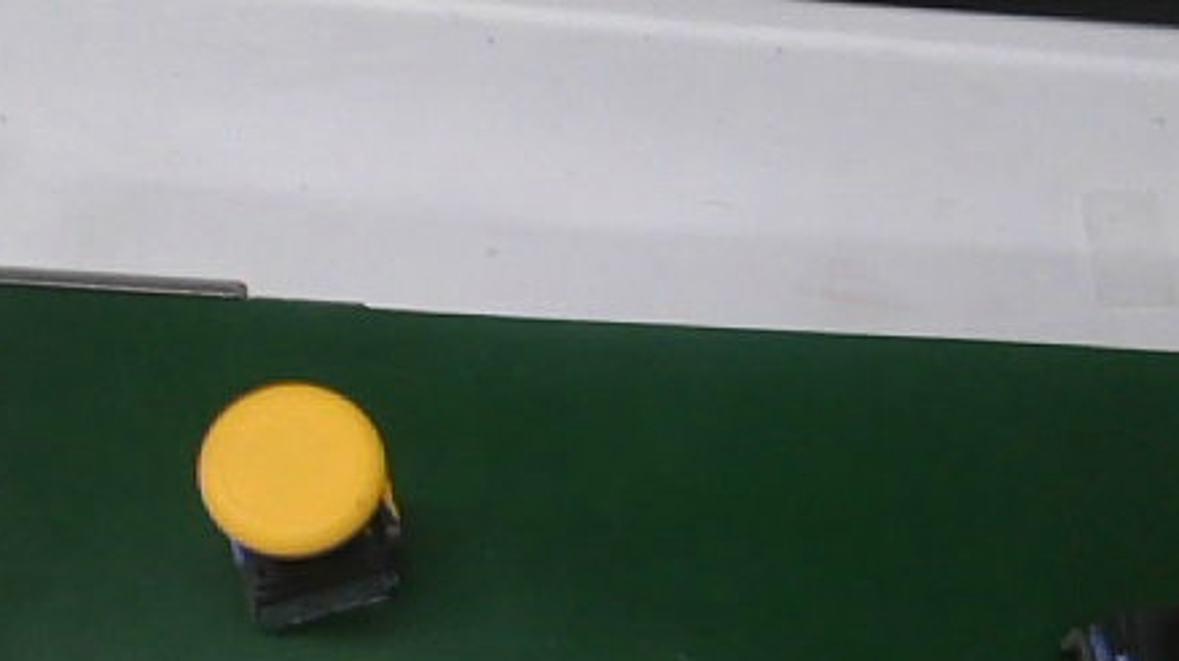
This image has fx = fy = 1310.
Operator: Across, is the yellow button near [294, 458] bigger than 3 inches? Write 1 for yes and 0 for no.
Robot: 0
